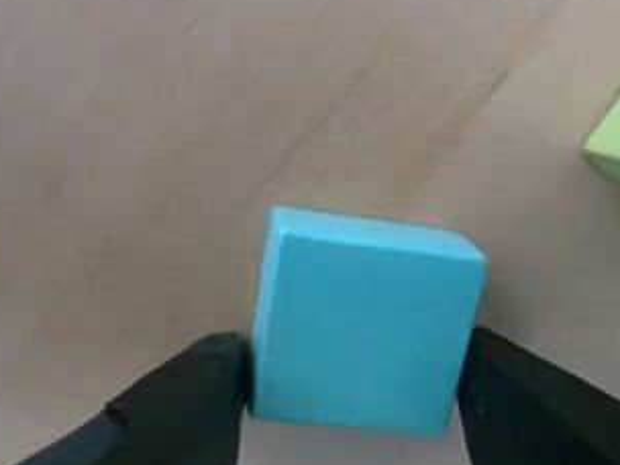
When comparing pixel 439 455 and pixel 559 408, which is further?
pixel 439 455

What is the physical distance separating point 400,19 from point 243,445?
0.073m

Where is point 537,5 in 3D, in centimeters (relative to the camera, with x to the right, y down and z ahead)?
(3.4, -3.4, 10.1)

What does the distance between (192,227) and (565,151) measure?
2.39 inches

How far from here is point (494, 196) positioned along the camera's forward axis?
0.351 ft

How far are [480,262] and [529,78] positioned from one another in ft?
0.105

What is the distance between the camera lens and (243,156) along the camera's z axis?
0.100 metres

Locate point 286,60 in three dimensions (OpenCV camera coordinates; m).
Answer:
(-0.003, -0.025, 0.098)

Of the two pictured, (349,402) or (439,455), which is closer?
(349,402)

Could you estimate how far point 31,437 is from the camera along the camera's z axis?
105 millimetres

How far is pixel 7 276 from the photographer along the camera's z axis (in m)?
0.099

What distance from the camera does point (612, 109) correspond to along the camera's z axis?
0.347 feet

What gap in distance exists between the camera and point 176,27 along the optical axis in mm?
95

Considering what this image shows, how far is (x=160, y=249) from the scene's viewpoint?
0.102 meters

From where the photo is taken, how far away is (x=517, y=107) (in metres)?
0.104

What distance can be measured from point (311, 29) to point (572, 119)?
0.044m
